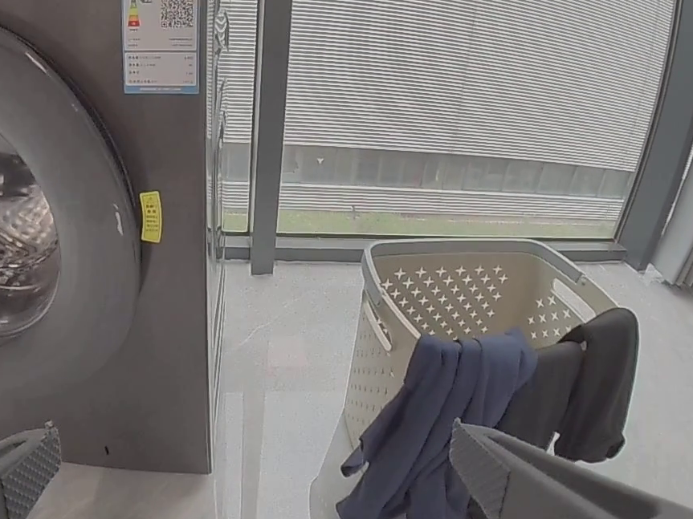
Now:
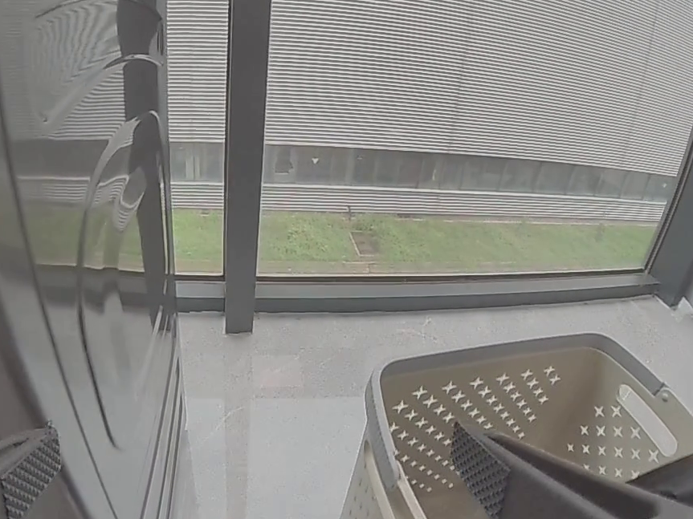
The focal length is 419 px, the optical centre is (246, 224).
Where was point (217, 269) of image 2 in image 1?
[245, 227]
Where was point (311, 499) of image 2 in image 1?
[324, 385]
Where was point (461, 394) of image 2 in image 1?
[430, 280]
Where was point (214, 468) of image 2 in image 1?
[248, 365]
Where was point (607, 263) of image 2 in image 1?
[580, 234]
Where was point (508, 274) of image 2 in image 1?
[487, 238]
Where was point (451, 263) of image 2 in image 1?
[437, 226]
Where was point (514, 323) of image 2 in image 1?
hidden
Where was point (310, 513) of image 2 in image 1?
[324, 395]
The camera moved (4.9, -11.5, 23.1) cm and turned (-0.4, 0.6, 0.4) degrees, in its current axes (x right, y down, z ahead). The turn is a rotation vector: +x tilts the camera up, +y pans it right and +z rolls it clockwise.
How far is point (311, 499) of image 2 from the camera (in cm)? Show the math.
In image 1: (324, 385)
Lens distortion: too large to triangulate
Depth by eye ≈ 58.9 cm
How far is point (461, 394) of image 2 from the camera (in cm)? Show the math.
In image 1: (430, 280)
Lens distortion: too large to triangulate
Depth by eye ≈ 45.0 cm
